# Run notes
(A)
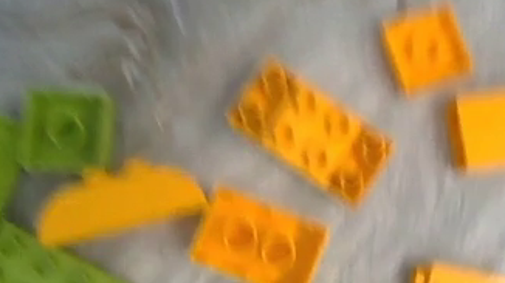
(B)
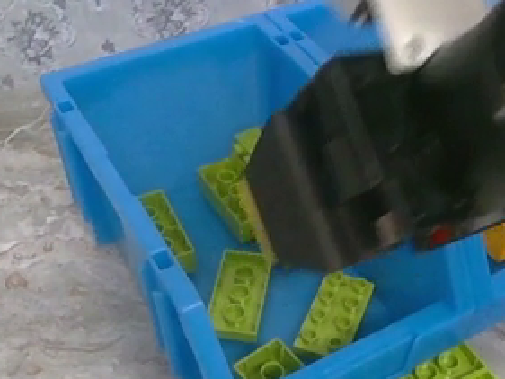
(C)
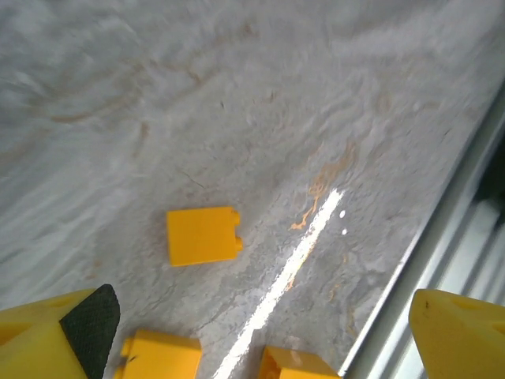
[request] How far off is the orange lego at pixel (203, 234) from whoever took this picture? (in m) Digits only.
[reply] 0.179
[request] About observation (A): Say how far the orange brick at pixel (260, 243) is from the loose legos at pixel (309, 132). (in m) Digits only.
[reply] 0.049
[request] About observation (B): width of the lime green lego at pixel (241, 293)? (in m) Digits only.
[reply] 0.033
